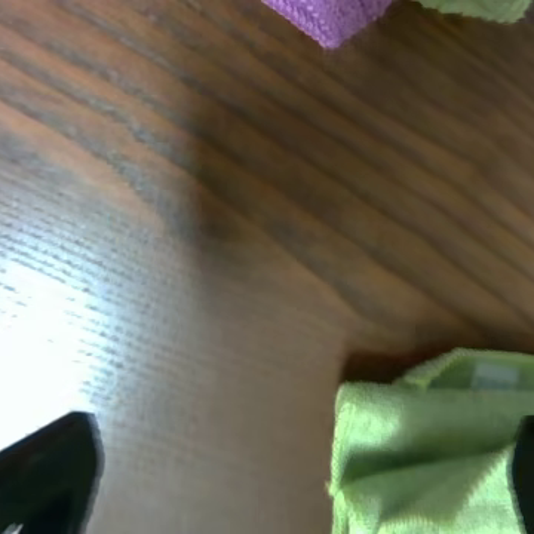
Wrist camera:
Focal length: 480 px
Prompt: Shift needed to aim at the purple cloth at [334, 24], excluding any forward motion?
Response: 0.4 inches right and 2.9 inches up should do it.

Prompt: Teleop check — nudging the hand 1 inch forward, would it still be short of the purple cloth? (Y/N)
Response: Y

